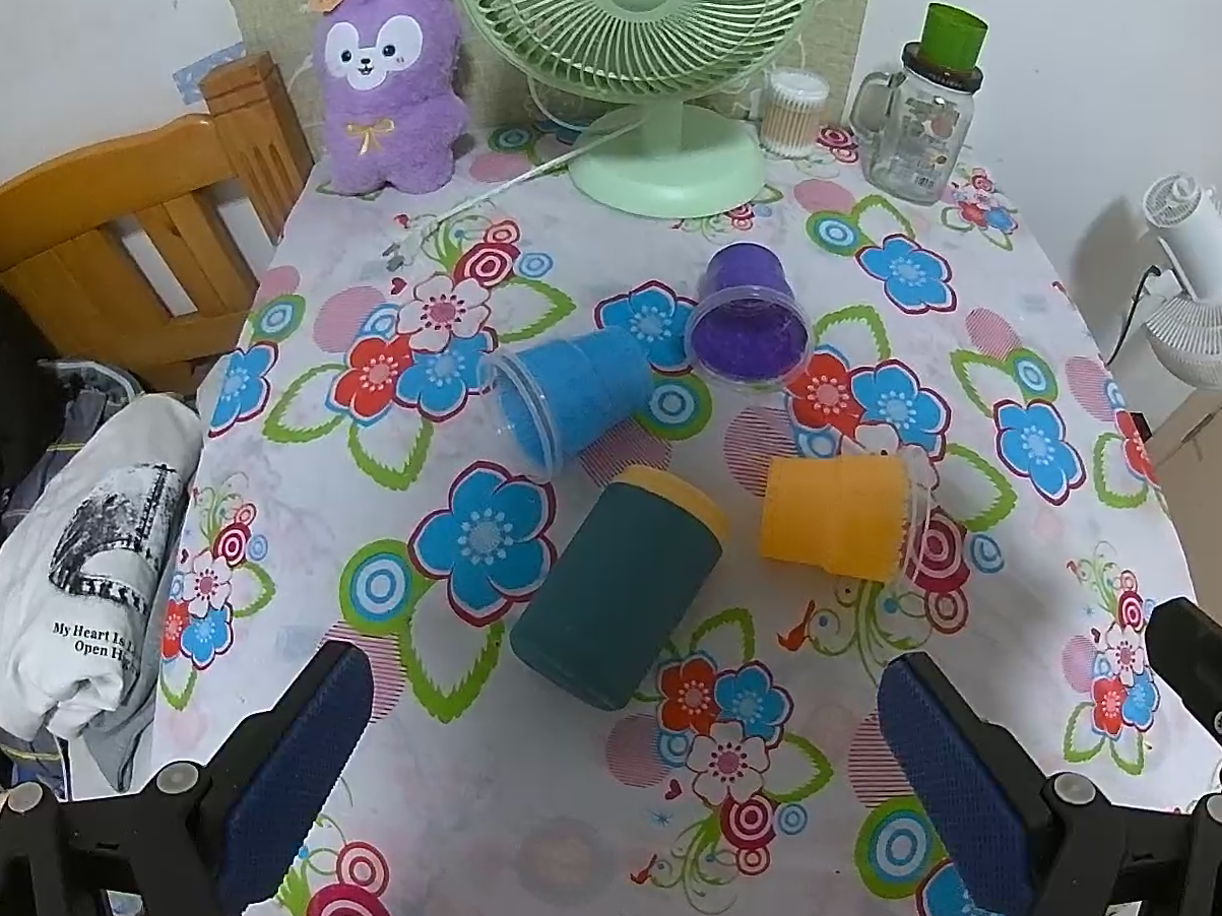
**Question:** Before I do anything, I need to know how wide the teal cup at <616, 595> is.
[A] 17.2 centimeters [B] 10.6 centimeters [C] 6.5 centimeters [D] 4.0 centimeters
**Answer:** C

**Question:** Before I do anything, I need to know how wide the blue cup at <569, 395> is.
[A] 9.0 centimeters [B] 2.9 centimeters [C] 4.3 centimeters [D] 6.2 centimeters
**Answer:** D

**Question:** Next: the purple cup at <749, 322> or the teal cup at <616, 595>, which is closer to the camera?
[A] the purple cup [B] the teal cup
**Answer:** B

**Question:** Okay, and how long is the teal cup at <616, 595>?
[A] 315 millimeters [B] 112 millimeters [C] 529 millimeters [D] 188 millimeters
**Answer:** B

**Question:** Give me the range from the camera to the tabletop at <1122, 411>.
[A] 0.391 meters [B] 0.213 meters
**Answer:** A

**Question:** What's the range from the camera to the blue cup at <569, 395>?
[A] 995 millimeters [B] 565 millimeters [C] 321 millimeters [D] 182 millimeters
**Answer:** C

